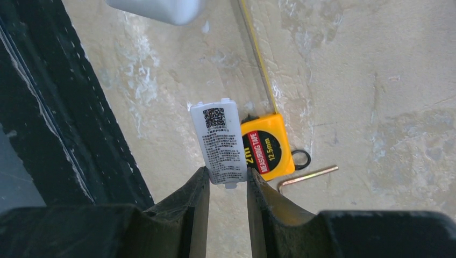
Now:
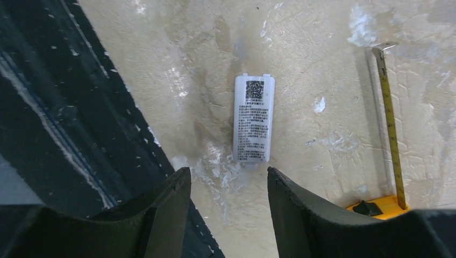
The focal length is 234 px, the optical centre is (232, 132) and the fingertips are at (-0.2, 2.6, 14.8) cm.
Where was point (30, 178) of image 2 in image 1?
out of view
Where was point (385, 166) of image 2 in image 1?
[264, 84]
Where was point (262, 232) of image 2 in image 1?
[171, 147]
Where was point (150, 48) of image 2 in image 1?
out of view
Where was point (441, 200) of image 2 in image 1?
[316, 119]
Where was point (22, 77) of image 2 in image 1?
out of view
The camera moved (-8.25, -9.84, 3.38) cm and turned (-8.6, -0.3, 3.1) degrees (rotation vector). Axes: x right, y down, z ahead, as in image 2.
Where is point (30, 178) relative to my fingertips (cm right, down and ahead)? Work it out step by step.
In image 1: out of view, so can't triangulate
Depth ≈ 17.3 cm
Right of the camera ≈ -15.1 cm
Down from the camera ≈ 3.5 cm
Offset = (right, down, depth) − fingertips = (-15.1, 3.5, 17.3) − (-0.2, 2.6, 14.8) = (-14.9, 0.9, 2.5) cm
Would closing now pinch that exact spot? no
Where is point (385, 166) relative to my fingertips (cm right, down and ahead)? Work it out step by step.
In image 1: (264, 84)
Lens distortion: small
Corrected for the turn = (264, 84) rotated by (8.6, 0.3, -3.1) degrees = (263, 44)
Parallax in x = 263 − 385 = -122 px
Pixels from centre = 263 − 232 = 31 px
Depth = (focal length × move right − pixels from centre × move ahead) / parallax = (234 × (-8.25) − 31 × 3.38) / (-122) = (-1930.5 − 104.78) / (-122) = -2035.28 / (-122) = 16.7 cm
Right of the camera ≈ 11.1 cm
Down from the camera ≈ 2.5 cm
Offset = (right, down, depth) − fingertips = (11.1, 2.5, 16.7) − (-0.2, 2.6, 14.8) = (11.3, -0.1, 1.9) cm
Would closing now pinch that exact spot? no
